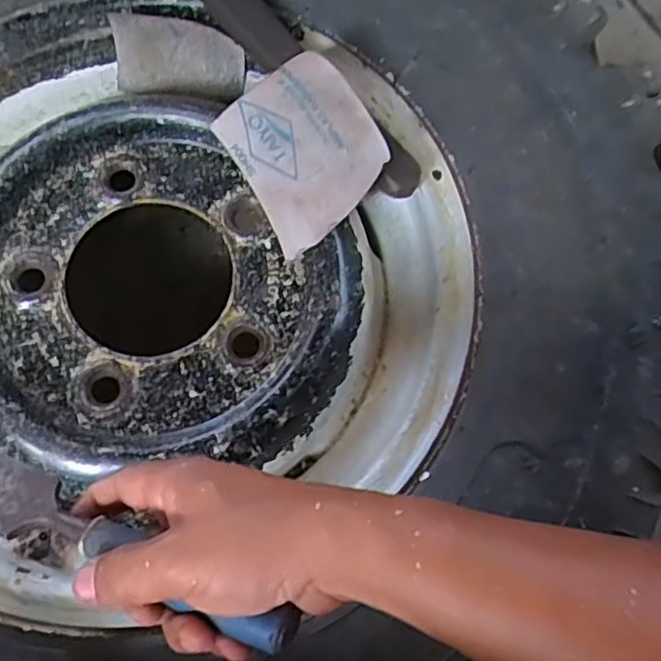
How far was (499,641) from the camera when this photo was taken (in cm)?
24.1

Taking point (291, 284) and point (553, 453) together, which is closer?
point (553, 453)

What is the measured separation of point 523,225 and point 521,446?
0.147 m

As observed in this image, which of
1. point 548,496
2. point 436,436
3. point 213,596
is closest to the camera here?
point 213,596

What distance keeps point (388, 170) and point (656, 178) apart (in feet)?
0.611

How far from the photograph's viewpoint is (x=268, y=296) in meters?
0.472

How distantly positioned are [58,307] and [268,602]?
0.277m

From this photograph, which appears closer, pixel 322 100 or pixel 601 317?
pixel 601 317

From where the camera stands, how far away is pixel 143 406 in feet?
1.456

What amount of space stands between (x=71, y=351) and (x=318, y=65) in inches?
9.97

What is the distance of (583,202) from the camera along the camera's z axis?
1.441 ft

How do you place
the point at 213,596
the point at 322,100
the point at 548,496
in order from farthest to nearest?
the point at 322,100, the point at 548,496, the point at 213,596

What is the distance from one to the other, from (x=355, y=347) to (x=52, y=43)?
327 mm

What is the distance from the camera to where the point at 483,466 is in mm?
397

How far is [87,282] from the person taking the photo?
0.607 meters

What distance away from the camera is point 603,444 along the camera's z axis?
391 mm

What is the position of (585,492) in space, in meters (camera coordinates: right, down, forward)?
(0.144, 0.091, 0.380)

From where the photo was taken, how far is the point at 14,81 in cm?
51.5

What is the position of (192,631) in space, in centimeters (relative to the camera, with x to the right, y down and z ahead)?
(-5.9, 12.9, 28.9)

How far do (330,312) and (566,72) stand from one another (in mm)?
237

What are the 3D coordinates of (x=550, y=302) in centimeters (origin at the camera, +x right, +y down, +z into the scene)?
(13.7, -1.7, 41.7)

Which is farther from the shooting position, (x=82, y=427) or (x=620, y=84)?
(x=620, y=84)

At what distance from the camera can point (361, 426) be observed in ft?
1.513
